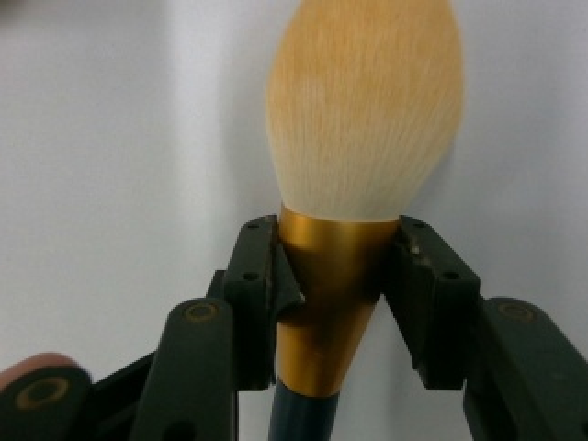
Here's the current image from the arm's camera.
| the spot at pixel (239, 305) depth estimate | 7.4 cm. |
| distance camera to the spot at pixel (28, 199) | 10.9 cm. |
| distance from camera to the spot at pixel (324, 138) | 7.2 cm. |
